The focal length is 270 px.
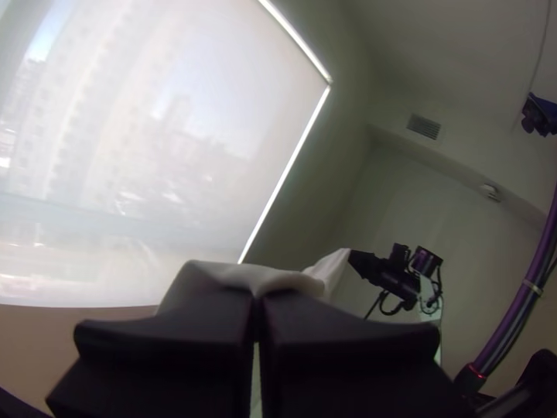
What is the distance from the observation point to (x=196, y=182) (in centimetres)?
103.5

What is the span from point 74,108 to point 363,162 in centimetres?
194.5

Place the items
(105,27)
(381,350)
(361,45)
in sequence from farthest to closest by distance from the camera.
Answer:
(361,45), (105,27), (381,350)

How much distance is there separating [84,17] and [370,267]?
99.5 centimetres

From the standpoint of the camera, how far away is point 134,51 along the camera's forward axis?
61.9 cm

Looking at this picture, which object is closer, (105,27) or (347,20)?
(105,27)

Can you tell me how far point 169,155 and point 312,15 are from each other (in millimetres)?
913

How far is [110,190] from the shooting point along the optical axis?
0.78 m

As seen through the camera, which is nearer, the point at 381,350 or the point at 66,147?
the point at 381,350

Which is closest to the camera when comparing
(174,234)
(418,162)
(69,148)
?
(69,148)

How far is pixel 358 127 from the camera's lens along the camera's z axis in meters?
1.73

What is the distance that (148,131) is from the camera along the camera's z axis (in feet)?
2.59

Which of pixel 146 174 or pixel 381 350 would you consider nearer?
pixel 381 350

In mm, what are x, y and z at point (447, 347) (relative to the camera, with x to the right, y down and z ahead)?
(1307, 1026, 1518)

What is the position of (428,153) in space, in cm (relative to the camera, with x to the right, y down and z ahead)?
(105.0, -38.5, 162.7)

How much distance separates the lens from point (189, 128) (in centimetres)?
89.7

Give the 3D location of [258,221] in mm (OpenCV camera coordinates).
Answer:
(-106, 69, 1432)

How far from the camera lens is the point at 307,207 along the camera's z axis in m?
1.71

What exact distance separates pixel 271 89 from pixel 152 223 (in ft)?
2.46

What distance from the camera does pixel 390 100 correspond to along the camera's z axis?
172.2 cm

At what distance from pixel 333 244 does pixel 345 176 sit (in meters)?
0.59

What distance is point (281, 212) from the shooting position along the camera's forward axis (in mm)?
1526

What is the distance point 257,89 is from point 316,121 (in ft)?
1.49
